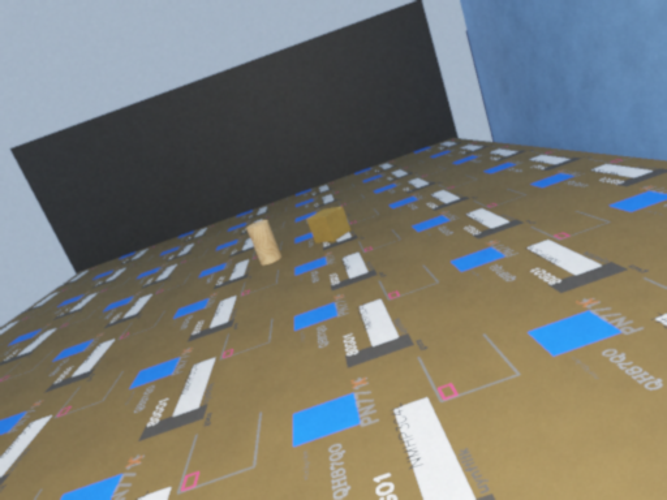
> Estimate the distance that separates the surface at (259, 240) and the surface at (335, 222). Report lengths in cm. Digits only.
11.7
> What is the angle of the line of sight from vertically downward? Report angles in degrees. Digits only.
74
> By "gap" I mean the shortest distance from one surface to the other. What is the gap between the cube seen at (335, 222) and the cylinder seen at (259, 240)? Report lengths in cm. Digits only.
5.7
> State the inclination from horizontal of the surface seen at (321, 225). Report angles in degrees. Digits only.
89
